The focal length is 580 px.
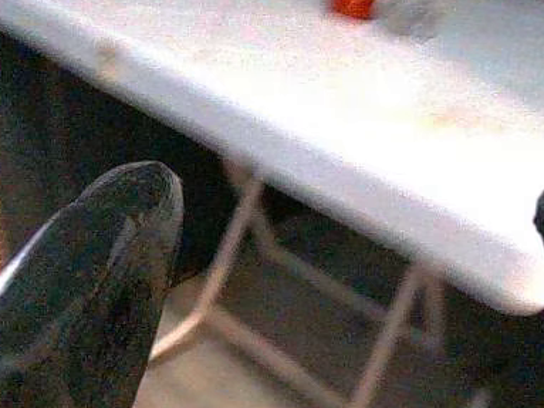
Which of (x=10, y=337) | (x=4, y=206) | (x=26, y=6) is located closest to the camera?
(x=10, y=337)

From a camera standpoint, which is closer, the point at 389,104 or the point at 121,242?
the point at 121,242

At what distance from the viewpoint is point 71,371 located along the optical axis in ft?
0.215

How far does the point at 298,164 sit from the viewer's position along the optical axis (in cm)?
35.2

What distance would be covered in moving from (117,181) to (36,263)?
23 mm

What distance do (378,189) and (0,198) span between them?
0.729 m

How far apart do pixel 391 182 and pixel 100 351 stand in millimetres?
255

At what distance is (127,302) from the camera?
7.7 cm

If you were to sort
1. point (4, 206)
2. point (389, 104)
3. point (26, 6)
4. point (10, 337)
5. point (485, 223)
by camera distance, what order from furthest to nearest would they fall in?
point (4, 206) → point (26, 6) → point (389, 104) → point (485, 223) → point (10, 337)

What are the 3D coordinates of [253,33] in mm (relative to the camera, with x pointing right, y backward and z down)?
(-16, -509, -153)

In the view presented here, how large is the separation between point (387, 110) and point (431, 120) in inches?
1.18

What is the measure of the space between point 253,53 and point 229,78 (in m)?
0.065

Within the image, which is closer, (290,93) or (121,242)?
(121,242)

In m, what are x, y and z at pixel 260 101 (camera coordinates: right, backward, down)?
(-0.007, -0.376, -0.068)

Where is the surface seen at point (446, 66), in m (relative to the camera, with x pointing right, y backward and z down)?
(0.148, -0.470, -0.117)

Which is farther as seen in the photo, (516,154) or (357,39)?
(357,39)

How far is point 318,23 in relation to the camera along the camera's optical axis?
55.6cm

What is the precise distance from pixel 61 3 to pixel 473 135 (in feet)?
1.320

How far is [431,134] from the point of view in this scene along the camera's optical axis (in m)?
0.351

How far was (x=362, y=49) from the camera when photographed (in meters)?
0.496

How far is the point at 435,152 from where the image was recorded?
1.085 ft

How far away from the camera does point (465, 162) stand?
0.323m

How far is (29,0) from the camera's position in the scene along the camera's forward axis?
55.8cm
